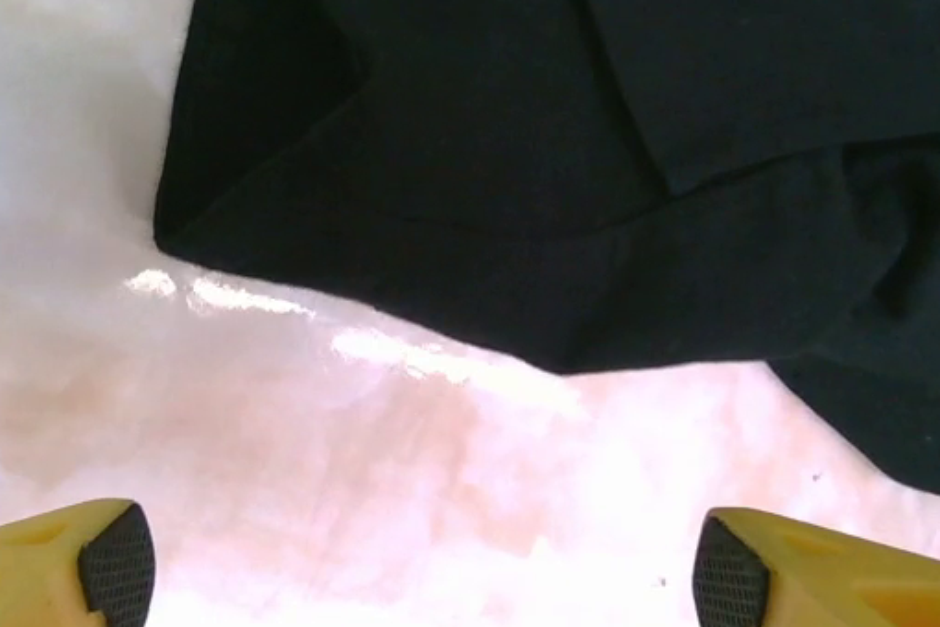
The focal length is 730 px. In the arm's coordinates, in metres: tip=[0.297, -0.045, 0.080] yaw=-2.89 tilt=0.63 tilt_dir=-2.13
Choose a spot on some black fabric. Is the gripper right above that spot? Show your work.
Black fabric: pixel (614, 85)
Where the gripper would land: (276, 426)
Gap right in the picture: about 0.082 m
Gap up in the picture: about 0.077 m
Picture right, in the arm's axes = (cos(yaw), sin(yaw)) = (cos(-2.89), sin(-2.89)) = (-0.969, -0.249)
Picture up, in the arm's axes = (-sin(yaw), cos(yaw)) = (0.249, -0.969)
Move = gap right * picture right + gap up * picture up = 0.082 * (-0.969, -0.249) + 0.077 * (0.249, -0.969) = (-0.060, -0.095) m
Goal = tip + move = (0.297, -0.045) + (-0.060, -0.095) = (0.237, -0.140) m
Distance to move = sqrt((-0.060)^2 + (-0.095)^2) = 0.112 m
Lined up (within 0.02 m)? 0.112 >= 0.02, so no
